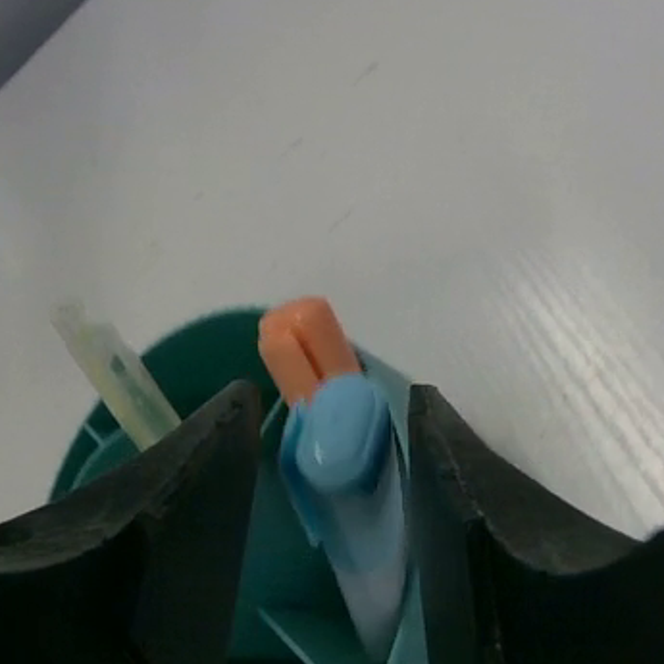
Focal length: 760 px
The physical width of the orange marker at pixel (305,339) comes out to 0.023 meters.
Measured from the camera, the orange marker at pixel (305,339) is 0.199 meters away.
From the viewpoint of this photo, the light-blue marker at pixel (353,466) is 0.183 meters away.
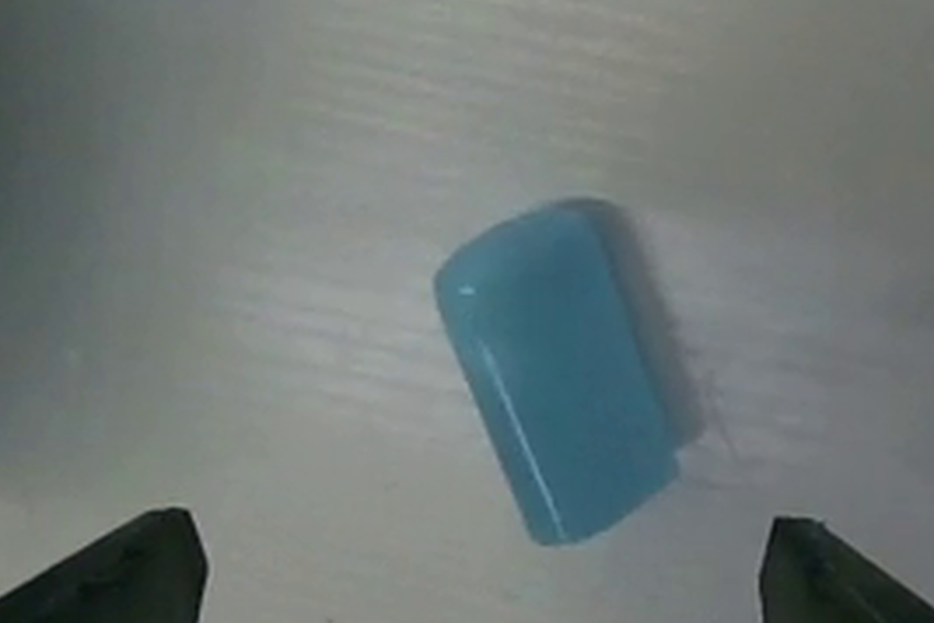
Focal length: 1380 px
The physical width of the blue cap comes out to 0.022 meters.
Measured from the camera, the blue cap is 0.174 meters away.
